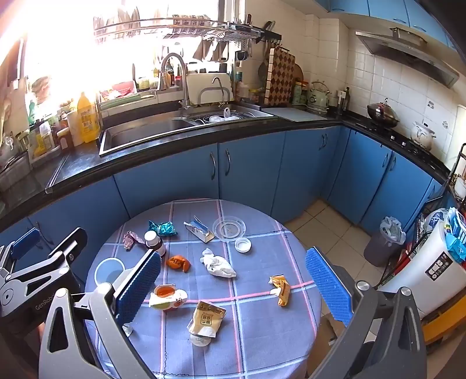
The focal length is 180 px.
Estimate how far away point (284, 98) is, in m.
1.160
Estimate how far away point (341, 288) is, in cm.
6.8
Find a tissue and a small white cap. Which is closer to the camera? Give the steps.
Tissue: pixel (218, 265), depth ≈ 36.9 cm
Small white cap: pixel (243, 244), depth ≈ 43.3 cm
Compare the depths: 36.9 < 43.3
Closer: tissue
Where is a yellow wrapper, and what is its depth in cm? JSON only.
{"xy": [281, 288], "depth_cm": 31.9}
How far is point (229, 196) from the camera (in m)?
0.785
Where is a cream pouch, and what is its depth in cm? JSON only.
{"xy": [205, 319], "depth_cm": 27.1}
